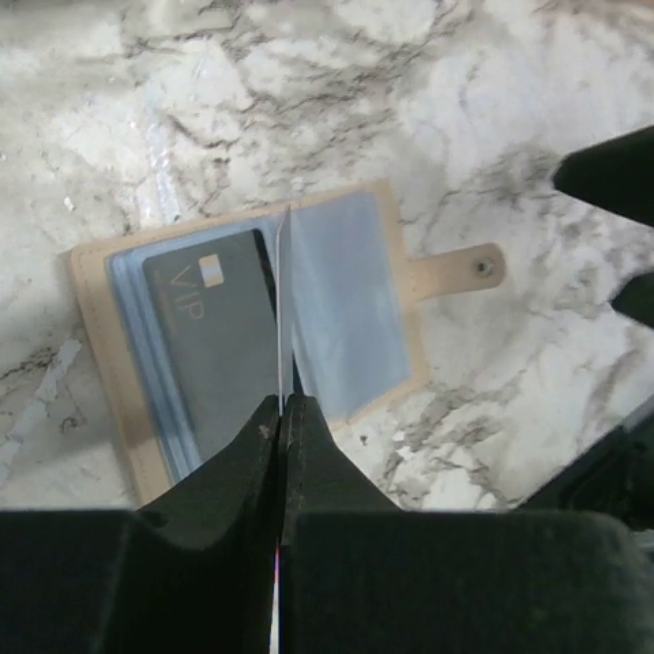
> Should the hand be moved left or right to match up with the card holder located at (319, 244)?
Right.
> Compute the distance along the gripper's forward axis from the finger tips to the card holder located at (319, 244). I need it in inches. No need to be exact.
4 inches.
